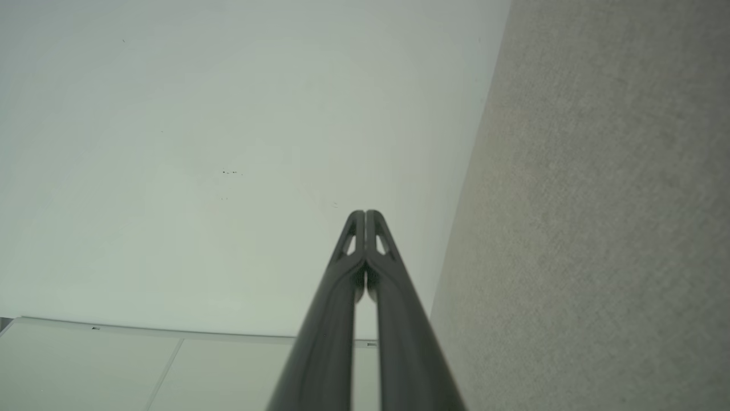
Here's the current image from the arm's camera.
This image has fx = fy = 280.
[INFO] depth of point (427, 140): 56.6 centimetres
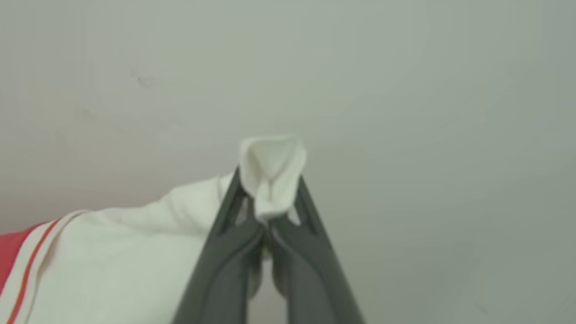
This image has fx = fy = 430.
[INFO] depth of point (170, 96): 23.6 centimetres
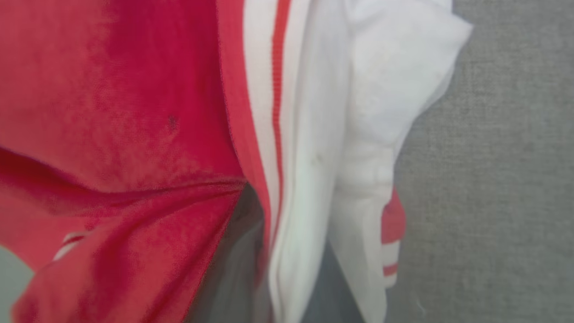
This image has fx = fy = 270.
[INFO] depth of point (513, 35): 10.2 centimetres
